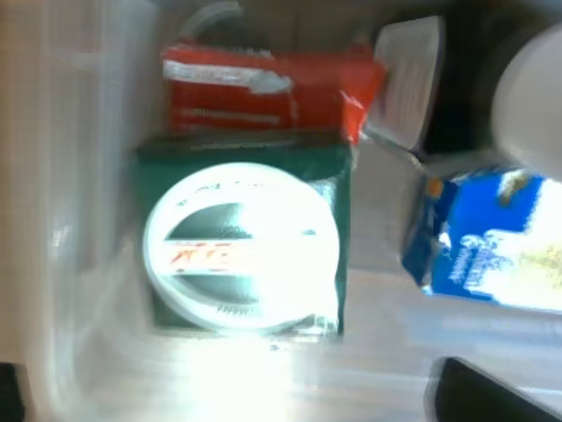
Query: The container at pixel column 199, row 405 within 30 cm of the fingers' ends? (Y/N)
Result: Y
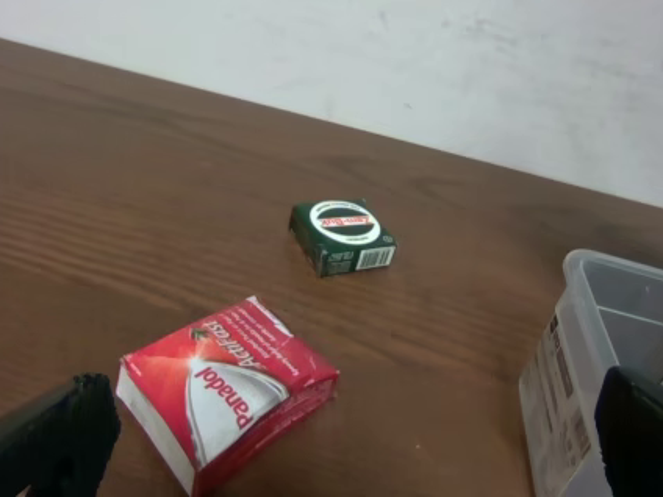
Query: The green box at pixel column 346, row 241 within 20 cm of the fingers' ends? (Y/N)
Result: N
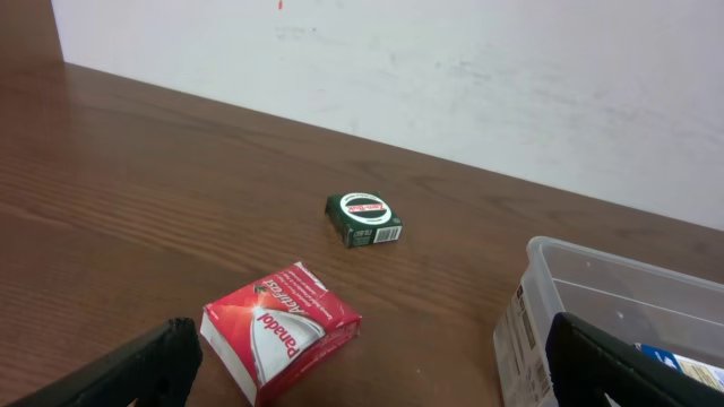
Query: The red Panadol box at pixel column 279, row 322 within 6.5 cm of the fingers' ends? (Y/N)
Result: N
